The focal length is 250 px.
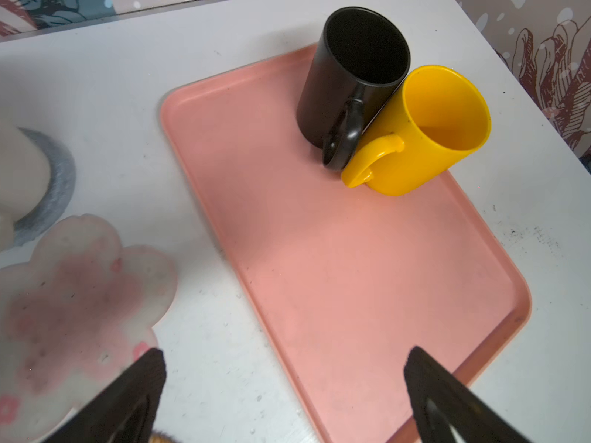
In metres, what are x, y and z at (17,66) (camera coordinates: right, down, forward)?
(-0.284, -0.148, 0.236)

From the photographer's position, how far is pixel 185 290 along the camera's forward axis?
0.22m

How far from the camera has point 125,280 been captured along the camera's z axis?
209mm

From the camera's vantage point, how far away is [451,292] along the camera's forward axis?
0.28 metres

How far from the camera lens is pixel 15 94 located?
229 mm

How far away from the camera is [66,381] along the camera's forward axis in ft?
0.60

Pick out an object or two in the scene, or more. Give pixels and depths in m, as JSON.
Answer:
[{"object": "pink flower coaster", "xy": [60, 318], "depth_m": 0.191}]

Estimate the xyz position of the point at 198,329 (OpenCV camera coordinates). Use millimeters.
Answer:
(-84, 87, 213)

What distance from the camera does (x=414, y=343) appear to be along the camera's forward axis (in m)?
0.25

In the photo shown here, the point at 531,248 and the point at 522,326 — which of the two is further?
the point at 531,248

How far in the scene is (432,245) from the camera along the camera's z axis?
0.29 meters

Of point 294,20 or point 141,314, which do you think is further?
point 294,20

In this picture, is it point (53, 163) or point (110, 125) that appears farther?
point (110, 125)

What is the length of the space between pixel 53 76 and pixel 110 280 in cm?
21.2

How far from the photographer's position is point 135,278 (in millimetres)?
211

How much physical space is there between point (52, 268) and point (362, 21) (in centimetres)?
33.7

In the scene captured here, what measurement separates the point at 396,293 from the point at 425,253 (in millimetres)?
57

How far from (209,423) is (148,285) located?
4.55 inches
